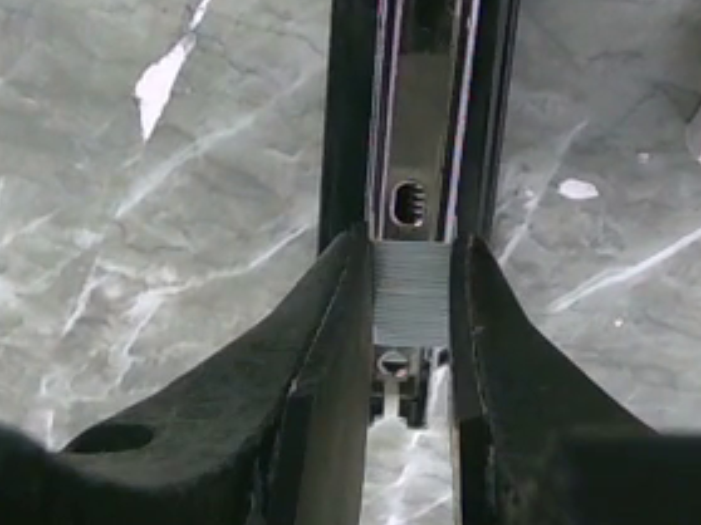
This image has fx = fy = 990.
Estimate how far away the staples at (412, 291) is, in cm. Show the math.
Actual span ≈ 1.7 cm
Endpoints: (412, 242), (412, 350)
Span in the image = 350 - 242 = 108 px
Distance = focal length × actual span / span in the image = 990 × 1.7 / 108 = 15.6 cm
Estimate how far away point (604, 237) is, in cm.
21.4
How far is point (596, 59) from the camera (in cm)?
19.2
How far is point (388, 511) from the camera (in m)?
0.26
